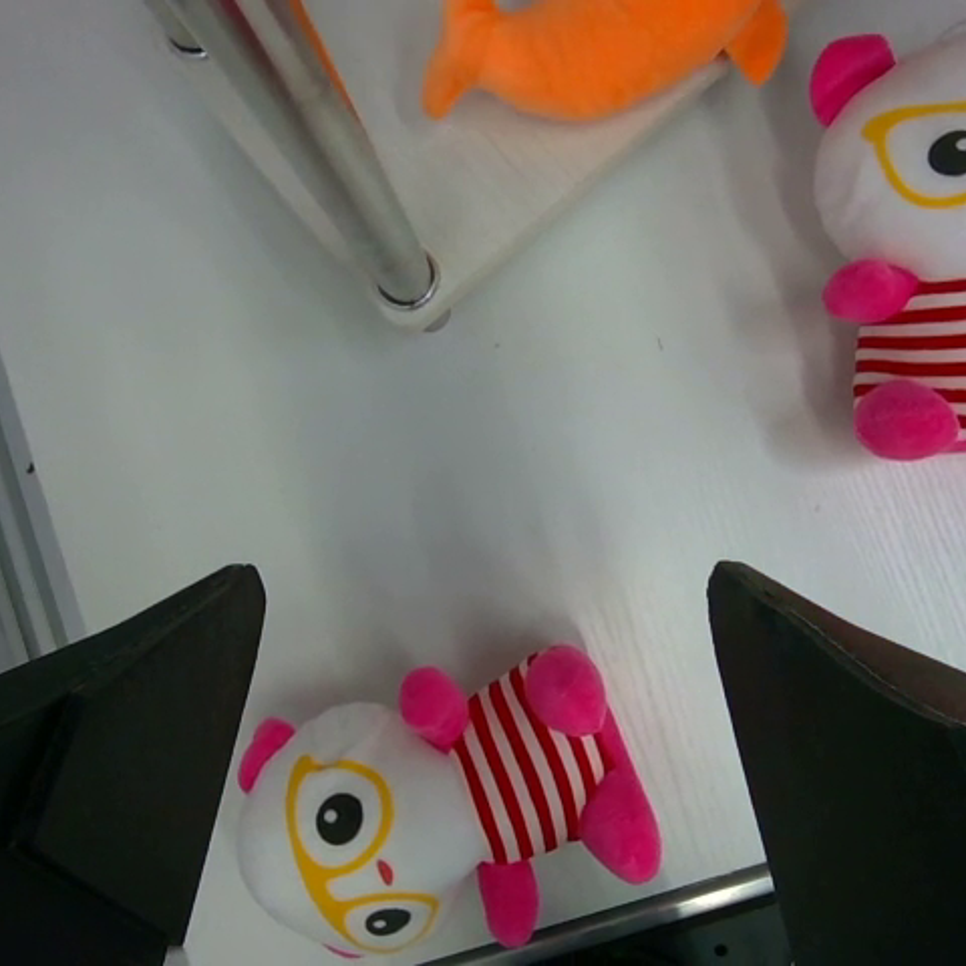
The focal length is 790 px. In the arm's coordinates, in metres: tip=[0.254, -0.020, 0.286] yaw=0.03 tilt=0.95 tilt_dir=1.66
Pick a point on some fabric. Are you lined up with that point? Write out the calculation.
Fabric: at (532, 775)
Going straight down, the gripper lands at: (531, 557)
Error right in the picture: about 0.001 m
Error up in the picture: about -0.097 m
Picture right, in the arm's axes = (cos(yaw), sin(yaw)) = (cos(0.03), sin(0.03)) = (1.000, 0.030)
Picture up, in the arm's axes = (-sin(yaw), cos(yaw)) = (-0.030, 1.000)
Move = error right * picture right + error up * picture up = 0.001 * (1.000, 0.030) + (-0.097) * (-0.030, 1.000) = (0.004, -0.097) m
Target = tip + move = (0.254, -0.020) + (0.004, -0.097) = (0.258, -0.117) m
Length of the move = sqrt(0.004^2 + (-0.097)^2) = 0.097 m
Lined up (within 0.02 m)? 0.097 >= 0.02, so no
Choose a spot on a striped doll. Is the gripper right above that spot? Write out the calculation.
Striped doll: at (375, 810)
Going straight down, the gripper lands at: (531, 557)
Error right in the picture: about -0.065 m
Error up in the picture: about -0.106 m
Picture right, in the arm's axes = (cos(yaw), sin(yaw)) = (cos(0.03), sin(0.03)) = (1.000, 0.030)
Picture up, in the arm's axes = (-sin(yaw), cos(yaw)) = (-0.030, 1.000)
Move = error right * picture right + error up * picture up = -0.065 * (1.000, 0.030) + (-0.106) * (-0.030, 1.000) = (-0.062, -0.108) m
Target = tip + move = (0.254, -0.020) + (-0.062, -0.108) = (0.192, -0.128) m
Length of the move = sqrt((-0.062)^2 + (-0.108)^2) = 0.125 m
Lined up (within 0.02 m)? 0.125 >= 0.02, so no
